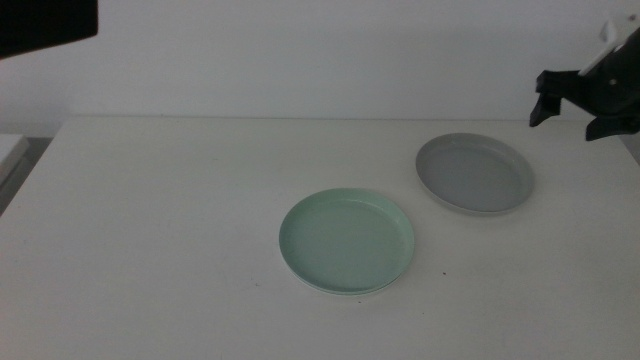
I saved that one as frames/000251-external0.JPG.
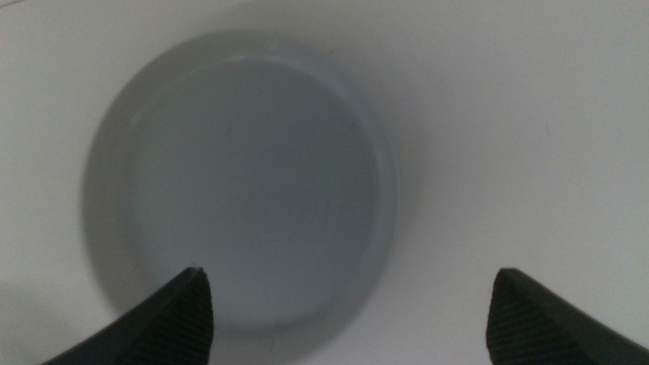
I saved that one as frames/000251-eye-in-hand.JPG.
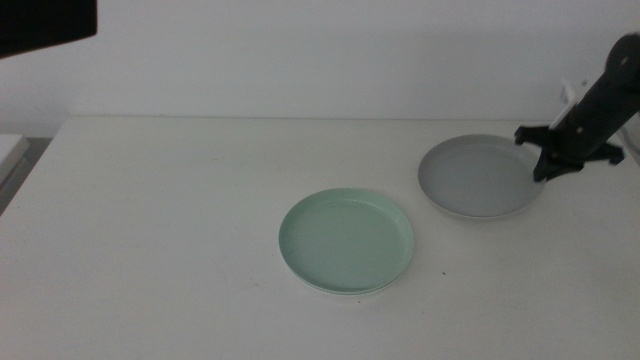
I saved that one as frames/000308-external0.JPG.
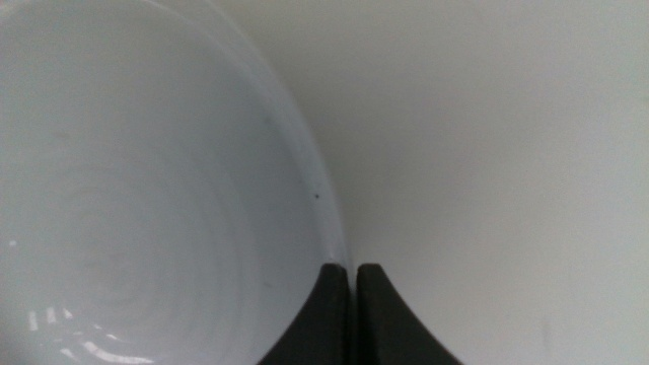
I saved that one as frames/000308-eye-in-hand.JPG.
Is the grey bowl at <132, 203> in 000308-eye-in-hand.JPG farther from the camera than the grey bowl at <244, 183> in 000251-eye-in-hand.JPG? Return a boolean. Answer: false
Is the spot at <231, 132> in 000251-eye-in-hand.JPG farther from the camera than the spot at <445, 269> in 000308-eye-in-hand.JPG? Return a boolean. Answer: true
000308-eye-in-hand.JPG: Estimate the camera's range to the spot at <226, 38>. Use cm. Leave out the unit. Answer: 14.4
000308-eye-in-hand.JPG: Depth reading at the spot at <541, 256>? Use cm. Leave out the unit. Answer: 14.4
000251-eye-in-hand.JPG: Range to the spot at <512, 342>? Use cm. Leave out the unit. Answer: 10.4
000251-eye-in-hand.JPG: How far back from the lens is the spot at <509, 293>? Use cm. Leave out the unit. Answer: 10.6
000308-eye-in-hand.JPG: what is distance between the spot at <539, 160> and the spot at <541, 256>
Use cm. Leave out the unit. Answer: 3.0
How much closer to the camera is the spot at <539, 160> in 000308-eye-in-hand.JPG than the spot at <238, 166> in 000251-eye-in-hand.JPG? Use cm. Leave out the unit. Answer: 13.6
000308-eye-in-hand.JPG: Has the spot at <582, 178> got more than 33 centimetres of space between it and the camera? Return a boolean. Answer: false
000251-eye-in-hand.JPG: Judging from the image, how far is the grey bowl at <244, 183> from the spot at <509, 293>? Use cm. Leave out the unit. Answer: 19.1
